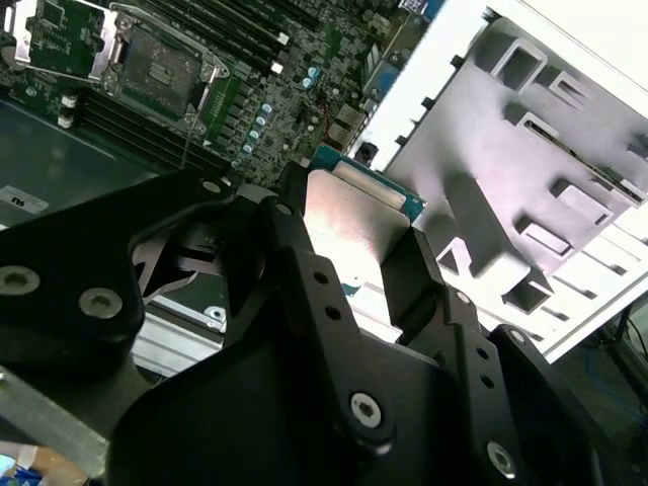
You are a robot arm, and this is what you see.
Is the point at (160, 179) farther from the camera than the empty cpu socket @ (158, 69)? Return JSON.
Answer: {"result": false}
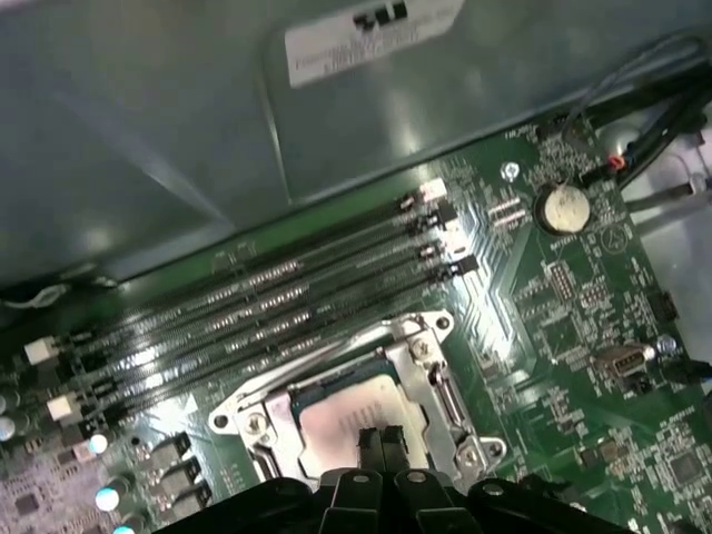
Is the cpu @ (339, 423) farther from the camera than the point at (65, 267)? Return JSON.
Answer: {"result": true}
